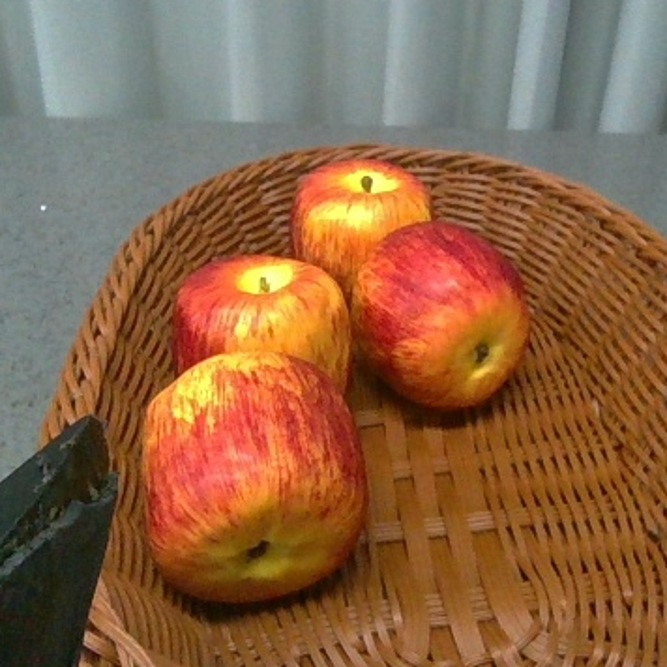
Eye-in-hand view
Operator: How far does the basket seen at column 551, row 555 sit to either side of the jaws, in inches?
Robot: 2.5 in right
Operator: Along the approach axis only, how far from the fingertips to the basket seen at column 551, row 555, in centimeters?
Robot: 9.1 cm
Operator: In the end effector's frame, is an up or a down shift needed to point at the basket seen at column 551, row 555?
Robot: down
